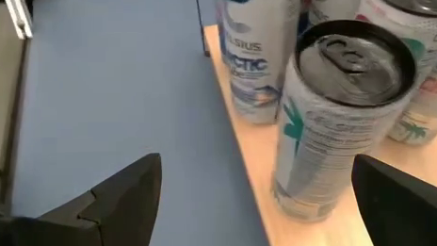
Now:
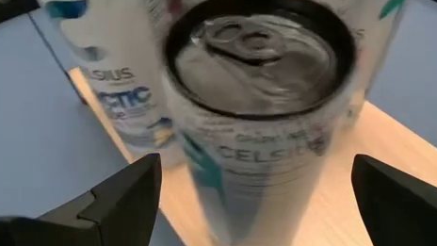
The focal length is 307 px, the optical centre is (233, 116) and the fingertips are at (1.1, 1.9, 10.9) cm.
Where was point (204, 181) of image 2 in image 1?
[289, 132]
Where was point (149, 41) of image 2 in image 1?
[280, 30]
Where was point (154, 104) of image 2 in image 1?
[267, 73]
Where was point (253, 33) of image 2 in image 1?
[352, 51]
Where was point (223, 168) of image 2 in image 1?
[305, 126]
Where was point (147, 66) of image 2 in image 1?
[272, 46]
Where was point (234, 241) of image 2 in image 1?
[290, 186]
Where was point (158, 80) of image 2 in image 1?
[279, 59]
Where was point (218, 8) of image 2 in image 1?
[337, 28]
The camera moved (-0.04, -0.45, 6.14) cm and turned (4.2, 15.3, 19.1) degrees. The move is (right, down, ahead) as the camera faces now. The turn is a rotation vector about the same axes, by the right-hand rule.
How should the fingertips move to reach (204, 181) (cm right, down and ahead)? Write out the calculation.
Same point in image 1: (289, 132)
Lens distortion: small
Without the rotation = (289, 132) rotated by (-4.2, -15.3, -19.1) degrees = (214, 148)
Disparity in y = 148 − 181 = -33 px
Pixels from centre = 148 − 116 = 32 px
Depth = (focal length × move down − pixels from centre × move ahead) ÷ disparity = (307 × (-0.45) − 32 × 6.14) ÷ (-33) = (-138.15 − 196.48) ÷ (-33) = -334.63 ÷ (-33) = 10.1 cm
Right of the camera = (x − centre x) × depth ÷ focal length = (204 − 233) × 10.1 ÷ 307 = -1.0 cm
Down from the camera = (y − centre y) × depth ÷ focal length = (181 − 116) × 10.1 ÷ 307 = 2.1 cm
Offset = (right, down, depth) − fingertips = (-1.0, 2.1, 10.1) − (1.1, 1.9, 10.9) = (-2.1, 0.2, -0.8) cm
If I closed now, would that point be between the fingertips? yes
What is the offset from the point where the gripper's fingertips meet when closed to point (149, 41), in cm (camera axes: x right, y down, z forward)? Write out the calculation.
Same point in image 1: (280, 30)
Lens distortion: small
Without the rotation = (280, 30) rotated by (-4.2, -15.3, -19.1) degrees = (172, 56)
Disparity in x = 172 − 149 = 23 px
Pixels from centre = 172 − 233 = -61 px
Depth = (focal length × move right − pixels from centre × move ahead) ÷ disparity = (307 × (-0.04) − (-61) × 6.14) ÷ 23 = (-12.28 − (-374.54)) ÷ 23 = 362.26 ÷ 23 = 15.8 cm
Right of the camera = (x − centre x) × depth ÷ focal length = (149 − 233) × 15.8 ÷ 307 = -4.3 cm
Down from the camera = (y − centre y) × depth ÷ focal length = (41 − 116) × 15.8 ÷ 307 = -3.9 cm
Offset = (right, down, depth) − fingertips = (-4.3, -3.9, 15.8) − (1.1, 1.9, 10.9) = (-5.4, -5.8, 4.9) cm
If I closed now, would that point be between the fingertips? no
